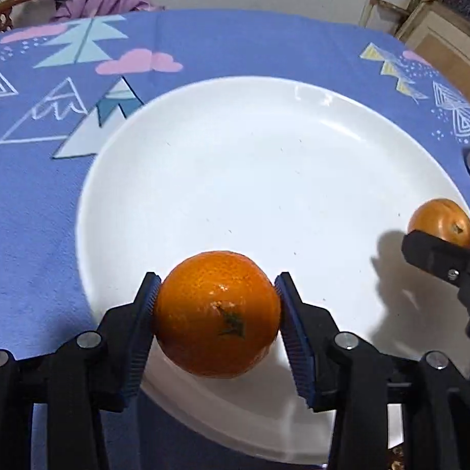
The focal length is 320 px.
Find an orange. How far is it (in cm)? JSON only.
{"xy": [217, 310], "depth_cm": 9.0}
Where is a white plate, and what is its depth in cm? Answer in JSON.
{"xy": [293, 177], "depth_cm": 21.5}
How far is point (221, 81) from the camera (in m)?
0.225
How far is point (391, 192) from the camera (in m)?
0.218
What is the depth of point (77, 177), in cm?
19.9
